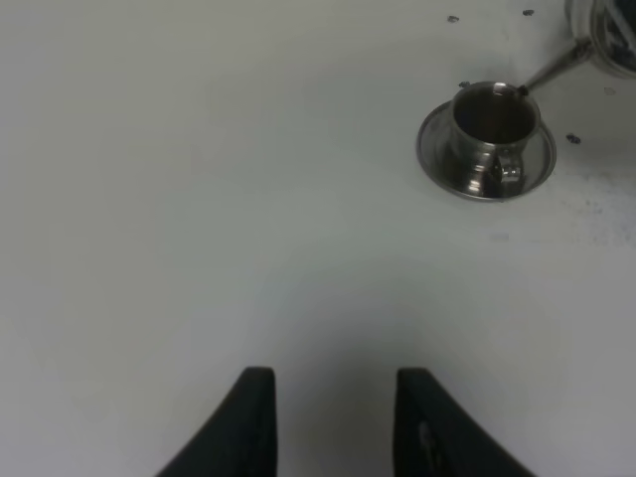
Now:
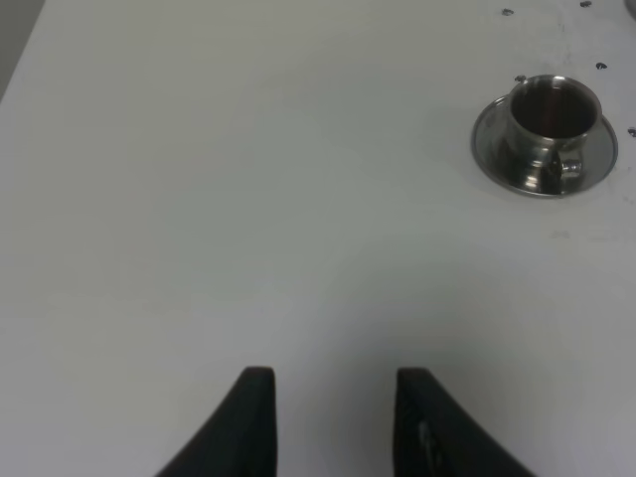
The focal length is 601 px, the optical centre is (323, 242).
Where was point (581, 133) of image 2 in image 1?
[521, 139]
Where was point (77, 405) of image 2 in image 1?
[14, 418]
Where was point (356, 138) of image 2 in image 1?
[303, 142]
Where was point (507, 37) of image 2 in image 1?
[451, 43]
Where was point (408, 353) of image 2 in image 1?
[355, 356]
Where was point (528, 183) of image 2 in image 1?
[471, 187]
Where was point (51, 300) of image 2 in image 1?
out of view
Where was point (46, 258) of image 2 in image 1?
out of view
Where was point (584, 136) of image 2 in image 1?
[524, 141]
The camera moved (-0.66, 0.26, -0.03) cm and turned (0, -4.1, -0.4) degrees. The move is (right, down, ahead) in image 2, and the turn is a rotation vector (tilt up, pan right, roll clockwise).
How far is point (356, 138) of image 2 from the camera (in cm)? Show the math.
In image 1: (303, 142)
Lens distortion: small
Corrected for the turn = (303, 142) rotated by (0, 4.1, 0.4) degrees = (347, 142)
Parallax in x = 347 - 356 = -9 px, too small to triangulate
Depth ~ 45.8 cm
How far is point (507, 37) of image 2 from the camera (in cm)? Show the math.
In image 1: (451, 43)
Lens distortion: small
Corrected for the turn = (451, 43) rotated by (0, 4.1, 0.4) degrees = (498, 40)
Parallax in x = 498 - 507 = -9 px, too small to triangulate
Depth ~ 50.7 cm
